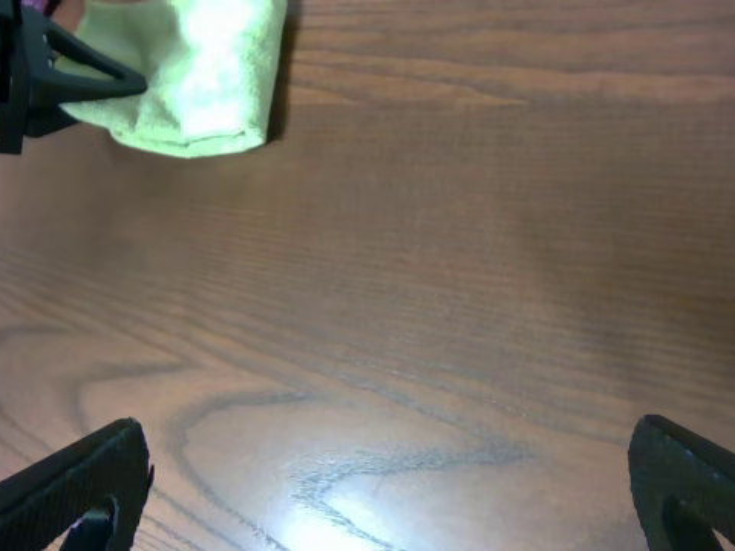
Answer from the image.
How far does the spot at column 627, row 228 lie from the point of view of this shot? The estimated depth of the spot at column 627, row 228 from the camera is 23.1 centimetres.
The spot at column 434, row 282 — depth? The distance between the camera and the spot at column 434, row 282 comes out to 25.9 centimetres.
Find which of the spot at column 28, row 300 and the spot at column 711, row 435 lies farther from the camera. Checking the spot at column 28, row 300 against the spot at column 711, row 435, the farther from the camera turns out to be the spot at column 28, row 300.
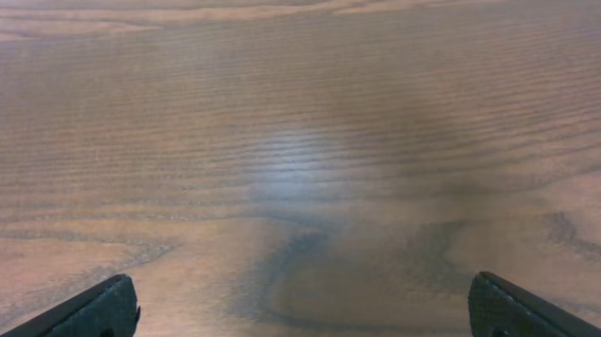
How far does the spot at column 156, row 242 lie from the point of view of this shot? The estimated depth of the spot at column 156, row 242 from the camera is 18.7 centimetres.
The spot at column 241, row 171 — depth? The distance between the camera and the spot at column 241, row 171 comes out to 20.7 centimetres.
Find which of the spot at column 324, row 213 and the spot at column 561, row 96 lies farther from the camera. Checking the spot at column 324, row 213 against the spot at column 561, row 96, the farther from the camera turns out to be the spot at column 561, row 96.
